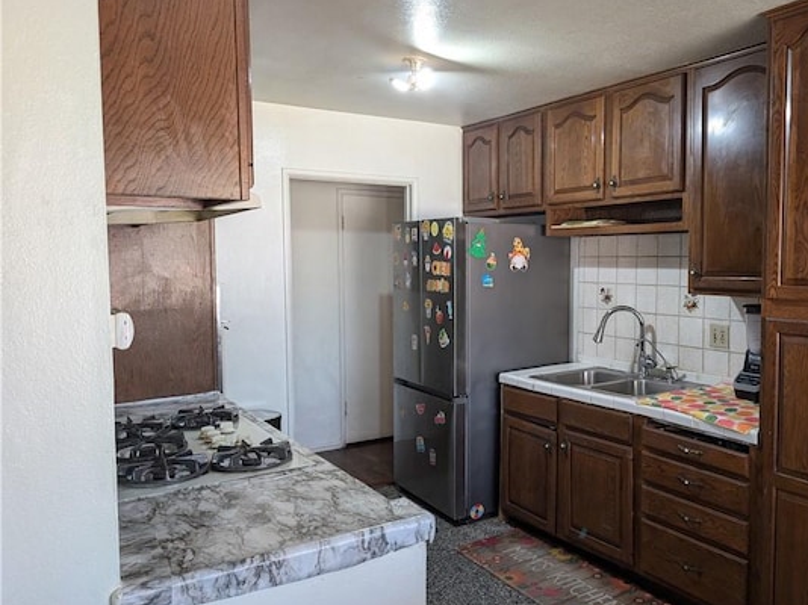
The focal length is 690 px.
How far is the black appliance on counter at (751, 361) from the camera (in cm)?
272.1
